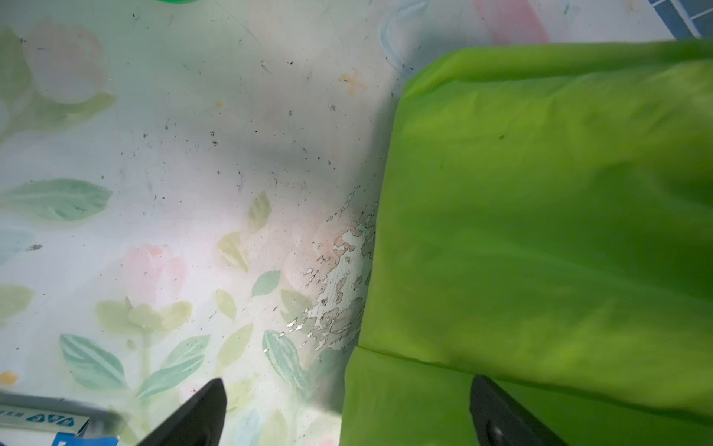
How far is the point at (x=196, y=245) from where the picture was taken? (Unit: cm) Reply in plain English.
From the lens, the point at (x=196, y=245) is about 18.7cm away.
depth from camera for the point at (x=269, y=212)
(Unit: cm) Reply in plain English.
Looking through the camera, the point at (x=269, y=212) is about 20.4cm away.
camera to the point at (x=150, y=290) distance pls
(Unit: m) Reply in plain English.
In camera coordinates, the point at (x=150, y=290) has a depth of 0.178m.
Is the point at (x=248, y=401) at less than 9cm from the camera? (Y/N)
N
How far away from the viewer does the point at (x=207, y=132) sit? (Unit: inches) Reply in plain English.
The distance between the lens and the point at (x=207, y=132) is 7.2in.
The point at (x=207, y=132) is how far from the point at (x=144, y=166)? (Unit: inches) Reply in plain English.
Measured in 3D, the distance from the point at (x=144, y=166) to the point at (x=207, y=132) is 1.8in.
